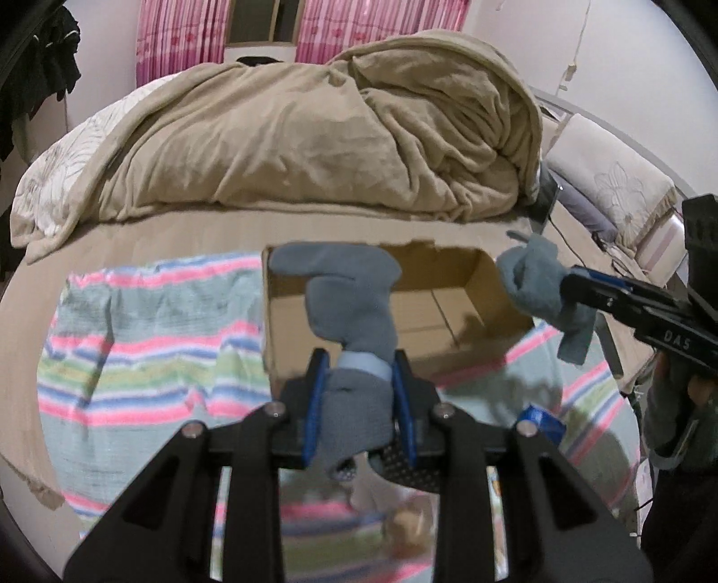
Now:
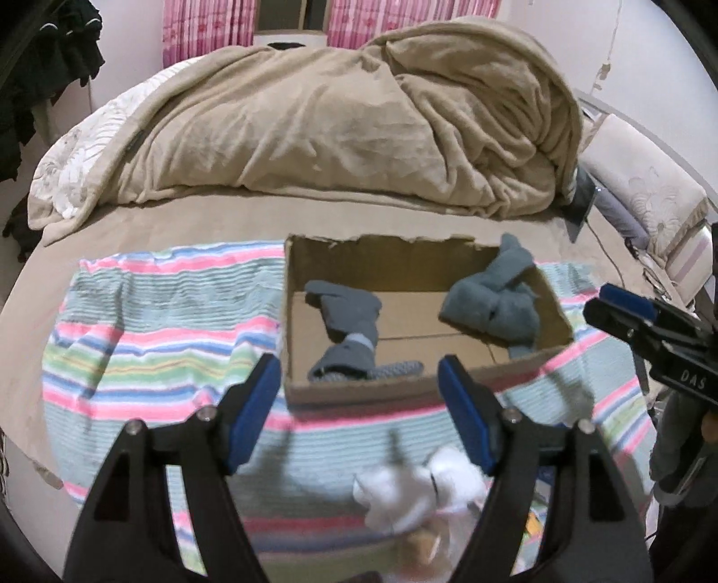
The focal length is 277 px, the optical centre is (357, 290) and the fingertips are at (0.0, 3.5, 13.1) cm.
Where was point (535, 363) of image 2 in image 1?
[498, 349]
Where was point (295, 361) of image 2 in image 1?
[277, 358]
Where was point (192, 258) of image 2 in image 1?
[175, 271]
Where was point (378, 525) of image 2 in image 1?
[364, 507]
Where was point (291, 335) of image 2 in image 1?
[272, 336]
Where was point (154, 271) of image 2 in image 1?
[140, 284]
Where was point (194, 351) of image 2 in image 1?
[182, 357]
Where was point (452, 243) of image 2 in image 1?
[413, 246]
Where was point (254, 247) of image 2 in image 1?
[232, 259]
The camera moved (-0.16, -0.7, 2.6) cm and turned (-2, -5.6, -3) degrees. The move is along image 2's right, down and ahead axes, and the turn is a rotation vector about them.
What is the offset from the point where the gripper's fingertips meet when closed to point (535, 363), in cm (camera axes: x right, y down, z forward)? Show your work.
In image 1: (498, 349)
Lens distortion: too large to triangulate
Estimated depth ≈ 20.5 cm
Right of the camera ≈ 16.0 cm
Down from the camera ≈ 6.6 cm
Offset = (right, down, depth) − fingertips = (16.0, 6.6, 20.5) − (0.0, 3.5, 13.1) = (16.0, 3.1, 7.4) cm
Is that point where the fingertips would close? no
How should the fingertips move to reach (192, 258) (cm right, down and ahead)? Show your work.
In image 1: (175, 271)
Lens distortion: too large to triangulate
Estimated depth ≈ 25.6 cm
Right of the camera ≈ -17.5 cm
Down from the camera ≈ -3.4 cm
Offset = (right, down, depth) − fingertips = (-17.5, -3.4, 25.6) − (0.0, 3.5, 13.1) = (-17.5, -6.9, 12.5) cm
Is that point where the fingertips would close? no
